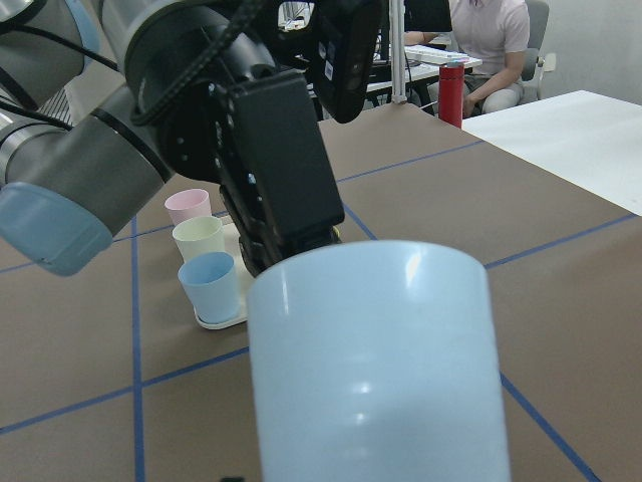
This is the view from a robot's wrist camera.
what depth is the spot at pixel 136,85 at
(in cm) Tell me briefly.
25.4cm from the camera.
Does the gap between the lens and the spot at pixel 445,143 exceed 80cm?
Yes.
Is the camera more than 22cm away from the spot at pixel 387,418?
No.
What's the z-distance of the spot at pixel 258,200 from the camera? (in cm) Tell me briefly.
Roughly 20.3cm from the viewpoint.
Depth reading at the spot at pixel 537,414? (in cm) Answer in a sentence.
It's 48.0cm away.
